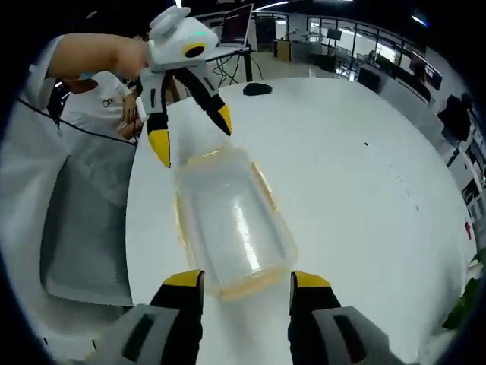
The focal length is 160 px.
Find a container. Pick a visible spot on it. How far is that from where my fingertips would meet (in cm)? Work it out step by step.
Where the fingertips would meet: at (257, 259), depth ≈ 12.8 cm
Container: at (235, 236), depth ≈ 23.2 cm
Forward = object depth - fingertip depth = 23.2 - 12.8 = 10.4 cm
Right of the fingertips ≈ -2.3 cm
Down from the fingertips ≈ 0.7 cm
Straight-line distance = √(forward² + right² + down²) = √(10.4² + (-2.3)² + 0.7²) = 10.7 cm
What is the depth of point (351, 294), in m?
0.159
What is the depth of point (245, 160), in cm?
30.9
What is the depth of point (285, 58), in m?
3.222
